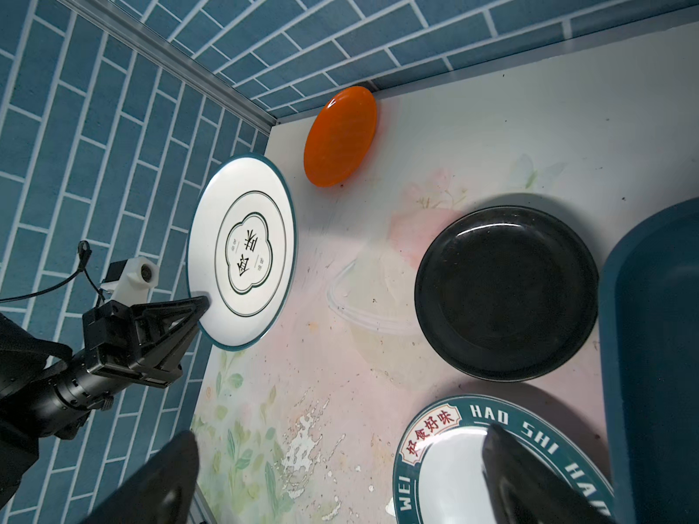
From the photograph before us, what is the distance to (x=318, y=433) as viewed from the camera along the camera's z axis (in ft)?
1.282

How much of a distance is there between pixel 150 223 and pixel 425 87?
1.767ft

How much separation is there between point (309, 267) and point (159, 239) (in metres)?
0.344

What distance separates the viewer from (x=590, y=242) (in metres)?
0.255

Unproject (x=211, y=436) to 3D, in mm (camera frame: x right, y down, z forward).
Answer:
(-274, 325, 557)

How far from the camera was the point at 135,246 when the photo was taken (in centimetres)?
55.1

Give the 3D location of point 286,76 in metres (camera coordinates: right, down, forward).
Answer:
(-0.112, -0.303, 0.523)

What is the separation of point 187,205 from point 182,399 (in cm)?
41.8

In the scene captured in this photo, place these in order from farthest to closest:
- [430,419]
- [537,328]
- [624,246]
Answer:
[430,419], [537,328], [624,246]

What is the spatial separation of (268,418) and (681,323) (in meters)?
0.480

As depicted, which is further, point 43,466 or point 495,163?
point 43,466

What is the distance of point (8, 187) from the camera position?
0.424 meters

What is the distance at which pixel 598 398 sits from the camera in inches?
9.01

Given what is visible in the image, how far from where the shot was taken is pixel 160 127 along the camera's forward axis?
1.817ft

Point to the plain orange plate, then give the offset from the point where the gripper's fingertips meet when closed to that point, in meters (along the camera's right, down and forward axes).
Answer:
(340, 136), offset (-0.010, -0.241, 0.388)

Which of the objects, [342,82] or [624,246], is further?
[342,82]

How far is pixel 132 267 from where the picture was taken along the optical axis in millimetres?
318

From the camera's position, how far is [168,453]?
0.241 feet
